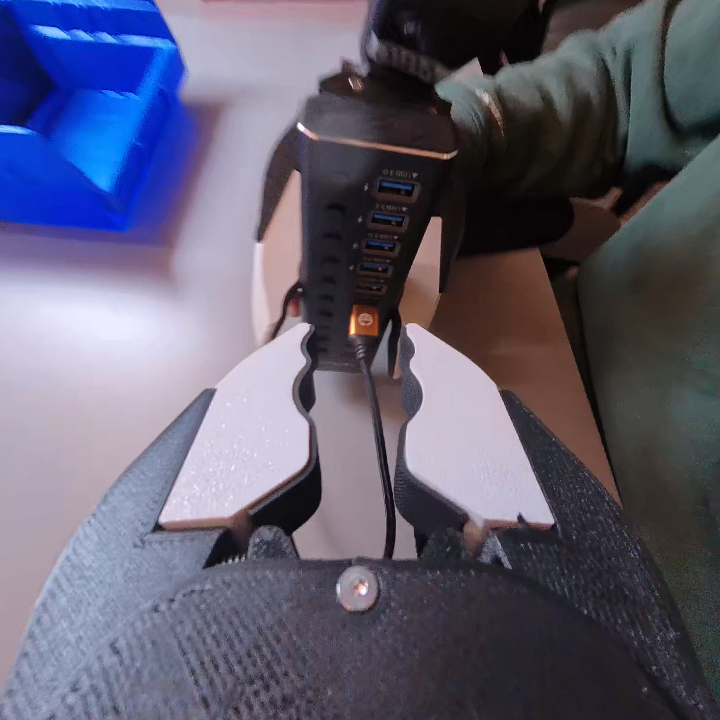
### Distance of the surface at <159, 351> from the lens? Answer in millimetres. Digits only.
272

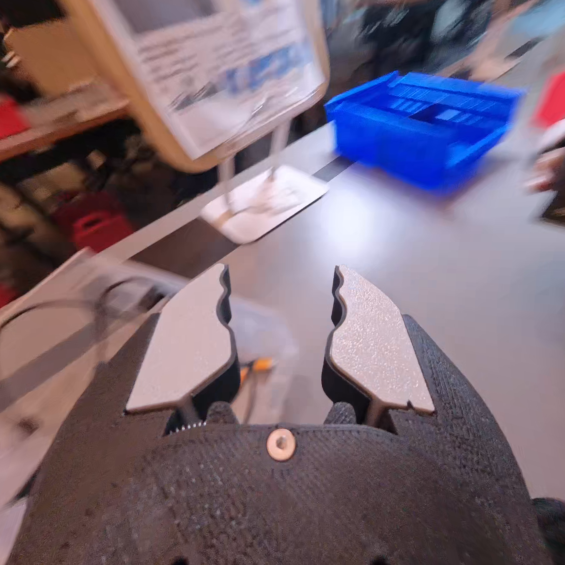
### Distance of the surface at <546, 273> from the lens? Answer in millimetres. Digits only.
322

